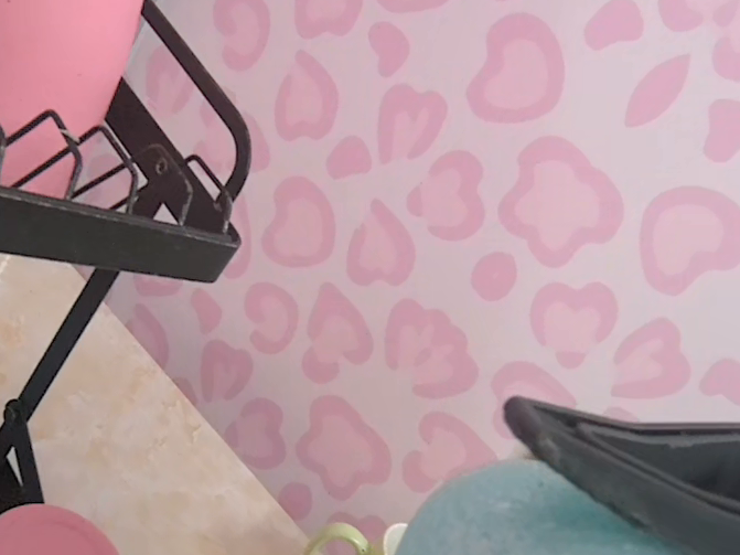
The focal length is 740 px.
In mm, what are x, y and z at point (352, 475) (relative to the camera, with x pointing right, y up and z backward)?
(-17, -169, -651)

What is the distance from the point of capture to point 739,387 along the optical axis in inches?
21.21

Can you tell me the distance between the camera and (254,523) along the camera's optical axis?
55.8 centimetres

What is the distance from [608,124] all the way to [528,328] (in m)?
0.149

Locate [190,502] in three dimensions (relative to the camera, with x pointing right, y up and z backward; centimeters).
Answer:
(-13.4, -15.8, -52.7)

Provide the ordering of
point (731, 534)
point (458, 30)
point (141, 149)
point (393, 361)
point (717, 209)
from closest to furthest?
point (731, 534) → point (141, 149) → point (717, 209) → point (458, 30) → point (393, 361)

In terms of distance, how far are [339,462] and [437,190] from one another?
0.783 ft

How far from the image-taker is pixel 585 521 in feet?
0.413

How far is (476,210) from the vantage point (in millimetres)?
597

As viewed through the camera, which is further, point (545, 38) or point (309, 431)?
point (309, 431)

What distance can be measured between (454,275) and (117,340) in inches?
11.24

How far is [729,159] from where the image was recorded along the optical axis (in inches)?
21.05

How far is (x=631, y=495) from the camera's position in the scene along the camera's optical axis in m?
0.129

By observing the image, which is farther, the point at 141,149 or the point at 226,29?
the point at 226,29

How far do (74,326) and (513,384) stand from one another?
1.216 feet

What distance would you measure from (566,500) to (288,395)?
0.547 m

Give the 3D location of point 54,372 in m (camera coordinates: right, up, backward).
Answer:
(-0.145, -0.042, -0.331)

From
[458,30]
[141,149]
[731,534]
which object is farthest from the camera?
[458,30]

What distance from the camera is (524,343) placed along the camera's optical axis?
0.591m

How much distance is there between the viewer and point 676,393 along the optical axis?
1.816ft

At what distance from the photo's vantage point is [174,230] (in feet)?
0.800

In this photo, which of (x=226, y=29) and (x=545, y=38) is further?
(x=226, y=29)

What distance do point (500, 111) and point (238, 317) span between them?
0.280 metres
